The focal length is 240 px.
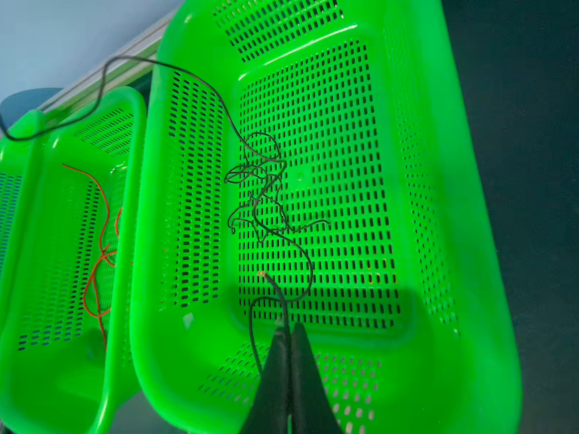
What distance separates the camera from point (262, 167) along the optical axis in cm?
28.3

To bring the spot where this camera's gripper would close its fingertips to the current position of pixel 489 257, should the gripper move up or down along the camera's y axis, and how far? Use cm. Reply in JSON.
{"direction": "up", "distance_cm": 2.8}

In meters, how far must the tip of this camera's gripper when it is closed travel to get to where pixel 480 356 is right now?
0.093

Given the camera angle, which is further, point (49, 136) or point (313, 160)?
point (49, 136)

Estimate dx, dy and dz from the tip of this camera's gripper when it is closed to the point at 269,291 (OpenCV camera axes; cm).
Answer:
(-1.9, 2.8, 16.6)

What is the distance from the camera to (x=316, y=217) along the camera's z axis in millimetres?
250

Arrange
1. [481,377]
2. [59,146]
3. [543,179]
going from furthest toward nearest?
[59,146] > [543,179] > [481,377]

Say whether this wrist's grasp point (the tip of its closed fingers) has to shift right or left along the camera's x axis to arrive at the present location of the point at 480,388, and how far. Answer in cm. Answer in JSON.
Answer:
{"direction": "right", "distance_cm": 8.8}

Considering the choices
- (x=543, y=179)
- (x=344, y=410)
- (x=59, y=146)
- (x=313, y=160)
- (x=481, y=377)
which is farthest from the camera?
(x=59, y=146)

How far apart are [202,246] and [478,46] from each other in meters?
0.319

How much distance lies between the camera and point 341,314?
227 millimetres

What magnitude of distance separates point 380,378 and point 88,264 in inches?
18.93

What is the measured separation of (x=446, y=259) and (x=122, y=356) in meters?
0.278

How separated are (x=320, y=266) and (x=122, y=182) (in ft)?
1.286

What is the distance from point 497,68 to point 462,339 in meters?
0.211

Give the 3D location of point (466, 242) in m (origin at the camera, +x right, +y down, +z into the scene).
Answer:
(0.086, 0.011, 0.122)

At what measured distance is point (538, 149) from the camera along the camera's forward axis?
0.189 metres

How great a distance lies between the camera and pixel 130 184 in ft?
0.824

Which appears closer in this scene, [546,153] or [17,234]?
[546,153]

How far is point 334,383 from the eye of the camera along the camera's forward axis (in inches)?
7.23

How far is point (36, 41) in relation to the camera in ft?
1.217

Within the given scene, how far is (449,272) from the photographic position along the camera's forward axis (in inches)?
5.33

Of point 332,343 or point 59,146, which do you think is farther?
point 59,146

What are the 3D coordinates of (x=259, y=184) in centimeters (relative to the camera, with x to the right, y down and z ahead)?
(-3.6, -3.6, 28.3)

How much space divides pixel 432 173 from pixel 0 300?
53.9 centimetres

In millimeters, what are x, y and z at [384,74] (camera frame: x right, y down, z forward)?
(93, -131, 236)

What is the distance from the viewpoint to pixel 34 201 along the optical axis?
0.369 m
